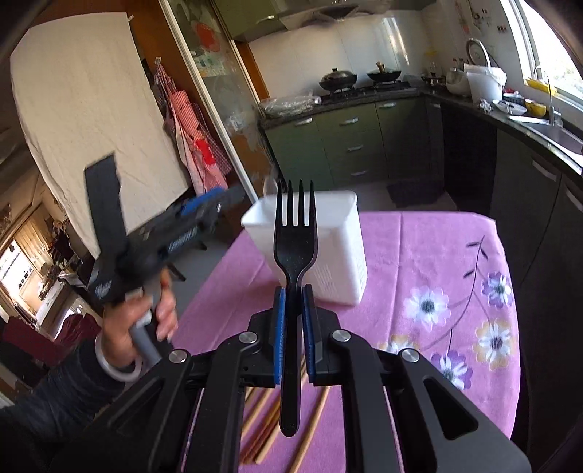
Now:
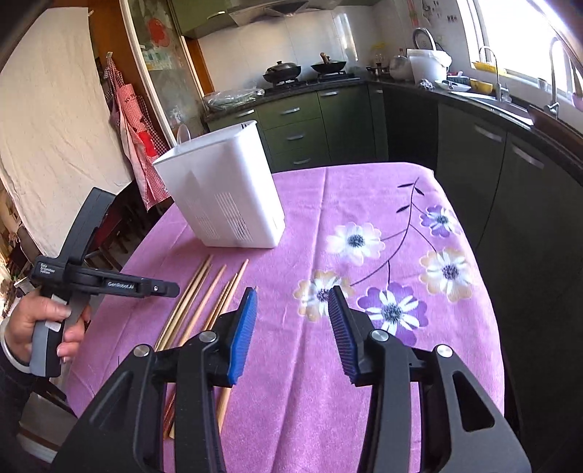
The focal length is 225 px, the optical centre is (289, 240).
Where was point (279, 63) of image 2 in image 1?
[334, 70]
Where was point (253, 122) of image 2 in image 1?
[355, 199]
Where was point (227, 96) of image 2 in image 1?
[284, 103]
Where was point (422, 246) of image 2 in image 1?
[479, 315]
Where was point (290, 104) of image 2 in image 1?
[348, 115]
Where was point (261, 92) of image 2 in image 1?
[318, 100]
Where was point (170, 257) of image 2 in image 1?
[249, 296]
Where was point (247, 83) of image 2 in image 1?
[302, 89]
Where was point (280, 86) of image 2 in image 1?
[337, 94]
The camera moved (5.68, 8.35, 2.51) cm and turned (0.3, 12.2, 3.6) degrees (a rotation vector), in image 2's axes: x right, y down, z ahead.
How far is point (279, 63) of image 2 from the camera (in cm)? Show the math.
Same point in image 1: (334, 70)
Lens distortion: too large to triangulate
Depth: about 142.2 cm
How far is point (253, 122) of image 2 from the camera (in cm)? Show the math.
Same point in image 1: (355, 199)
Lens distortion: too large to triangulate
Depth: about 22.2 cm
